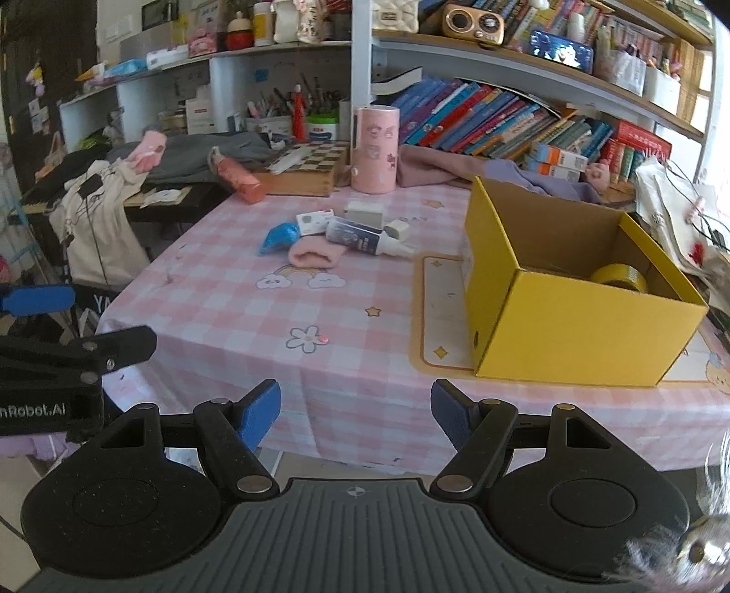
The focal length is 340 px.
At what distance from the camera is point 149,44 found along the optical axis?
0.785m

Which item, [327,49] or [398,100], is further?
[327,49]

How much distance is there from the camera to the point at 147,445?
61 millimetres

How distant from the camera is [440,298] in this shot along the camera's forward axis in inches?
15.04

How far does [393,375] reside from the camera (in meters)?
0.297

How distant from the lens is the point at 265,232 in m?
0.493

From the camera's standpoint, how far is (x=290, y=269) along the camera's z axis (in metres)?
0.420

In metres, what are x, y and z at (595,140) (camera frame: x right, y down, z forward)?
(0.630, -0.425, 0.647)

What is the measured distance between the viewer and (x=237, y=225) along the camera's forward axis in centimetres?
51.5

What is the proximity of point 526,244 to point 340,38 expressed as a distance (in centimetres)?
69.1

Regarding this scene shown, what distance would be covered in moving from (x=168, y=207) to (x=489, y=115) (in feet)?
2.462

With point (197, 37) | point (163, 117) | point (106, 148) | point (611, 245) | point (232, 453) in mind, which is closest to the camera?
point (232, 453)

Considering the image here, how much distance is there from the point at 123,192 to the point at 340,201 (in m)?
0.497

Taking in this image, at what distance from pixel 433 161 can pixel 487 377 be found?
529 mm

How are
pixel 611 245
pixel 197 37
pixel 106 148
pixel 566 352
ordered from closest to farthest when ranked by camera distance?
1. pixel 566 352
2. pixel 611 245
3. pixel 197 37
4. pixel 106 148

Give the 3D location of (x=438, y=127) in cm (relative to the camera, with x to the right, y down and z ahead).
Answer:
(21.0, -43.2, 74.2)

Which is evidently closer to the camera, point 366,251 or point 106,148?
point 366,251

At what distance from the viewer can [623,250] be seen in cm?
35.9

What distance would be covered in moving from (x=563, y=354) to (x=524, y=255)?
0.707ft

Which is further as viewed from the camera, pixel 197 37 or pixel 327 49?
pixel 327 49

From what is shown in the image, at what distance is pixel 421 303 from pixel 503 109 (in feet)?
2.060

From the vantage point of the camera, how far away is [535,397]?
27.4 centimetres

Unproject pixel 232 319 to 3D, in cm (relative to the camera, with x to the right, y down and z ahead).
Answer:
(-12.8, 1.6, 34.7)
